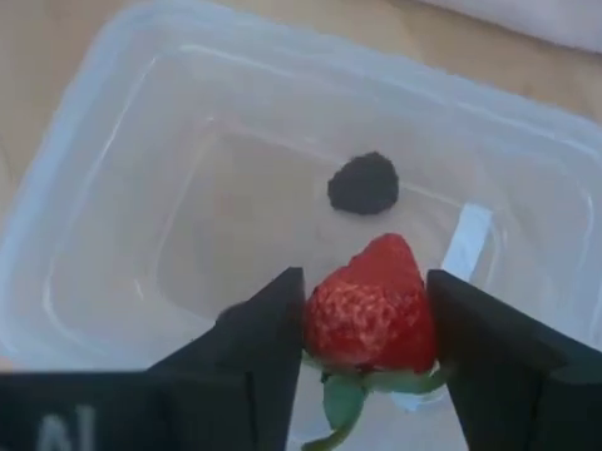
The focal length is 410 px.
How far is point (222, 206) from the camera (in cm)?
17.0
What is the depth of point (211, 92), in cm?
16.3
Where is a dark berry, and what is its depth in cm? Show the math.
Position in the image: (364, 184)
Endpoints: (327, 183), (398, 183)
Size in pixels = 398 - 327 = 71 px
Real size ≈ 2.6 cm
Depth = focal length × real size / size in pixels = 410 × 2.6 / 71 = 15.0 cm
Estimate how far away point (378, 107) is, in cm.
16.1
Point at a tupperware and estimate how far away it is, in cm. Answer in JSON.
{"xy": [121, 102], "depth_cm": 13.4}
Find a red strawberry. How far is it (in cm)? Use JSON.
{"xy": [369, 318], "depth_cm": 8.8}
